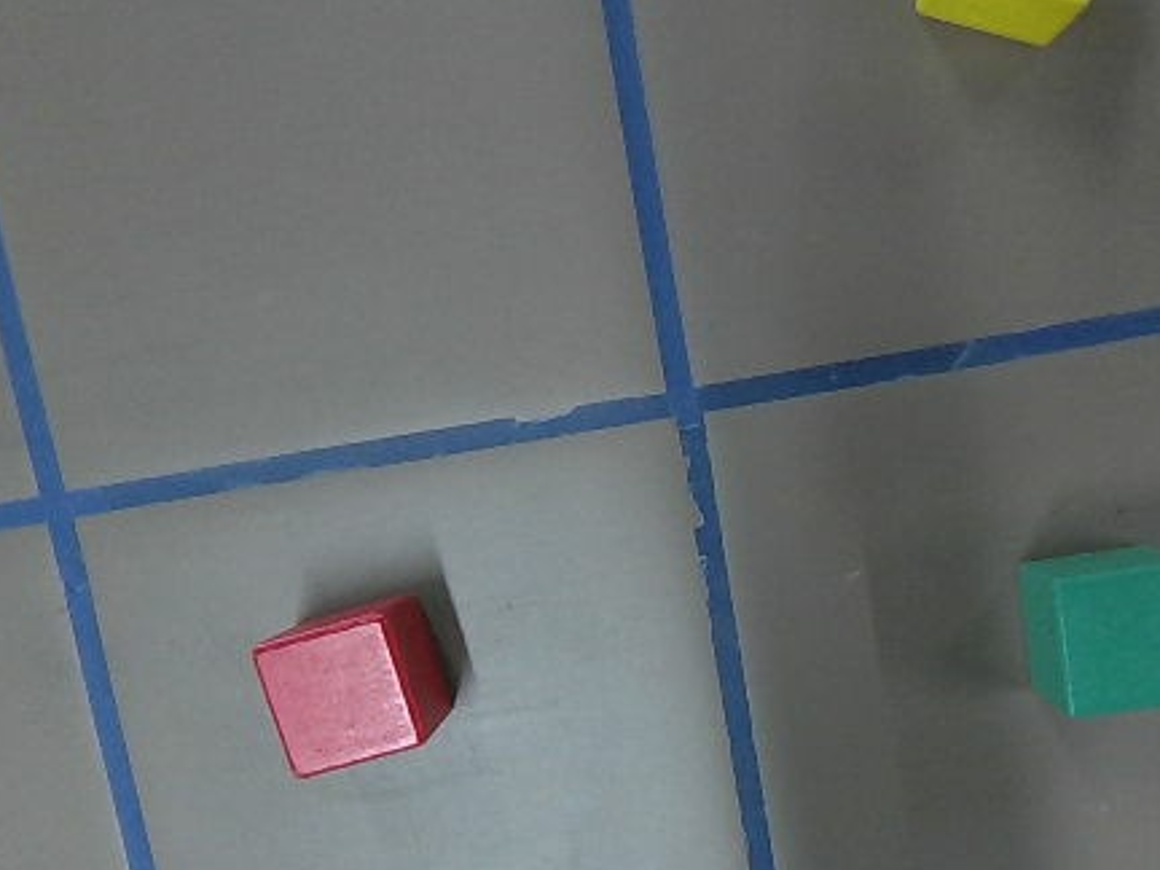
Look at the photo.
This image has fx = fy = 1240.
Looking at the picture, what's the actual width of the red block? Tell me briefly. The true width of the red block is 65 mm.
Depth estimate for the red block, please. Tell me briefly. Along the camera's viewing axis, the red block is 427 mm out.
